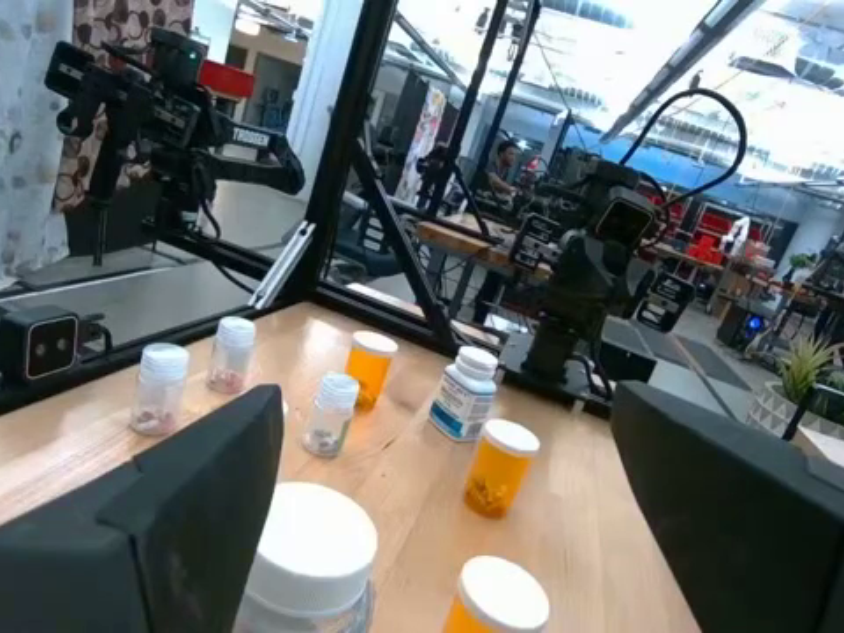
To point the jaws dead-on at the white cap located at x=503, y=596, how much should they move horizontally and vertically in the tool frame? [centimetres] 3.4 cm right, 16.7 cm down
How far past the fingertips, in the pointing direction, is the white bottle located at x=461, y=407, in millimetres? 391 mm
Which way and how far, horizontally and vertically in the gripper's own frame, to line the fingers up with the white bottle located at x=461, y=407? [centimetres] 3.7 cm right, 21.8 cm down
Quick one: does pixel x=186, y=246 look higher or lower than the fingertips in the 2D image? higher
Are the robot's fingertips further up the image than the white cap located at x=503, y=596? yes
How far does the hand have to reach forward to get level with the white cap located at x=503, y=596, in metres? 0.114 m
